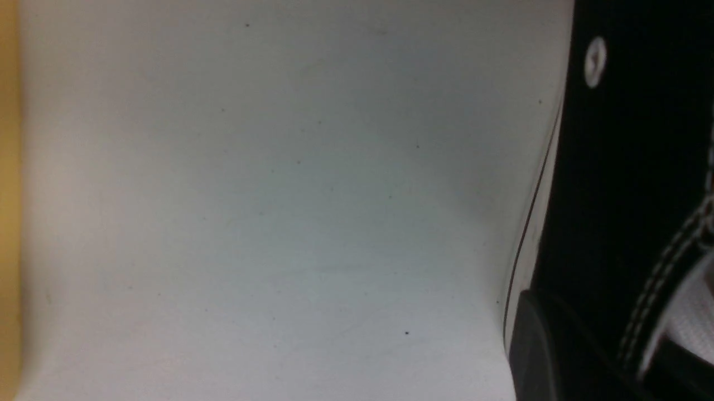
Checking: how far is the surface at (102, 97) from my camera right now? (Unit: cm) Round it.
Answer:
14
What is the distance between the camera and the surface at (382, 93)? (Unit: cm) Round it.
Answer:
14
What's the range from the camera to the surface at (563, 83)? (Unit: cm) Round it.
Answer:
13
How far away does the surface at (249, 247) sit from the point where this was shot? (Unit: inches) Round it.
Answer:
6
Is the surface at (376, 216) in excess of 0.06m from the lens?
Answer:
yes
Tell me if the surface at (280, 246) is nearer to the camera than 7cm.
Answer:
no
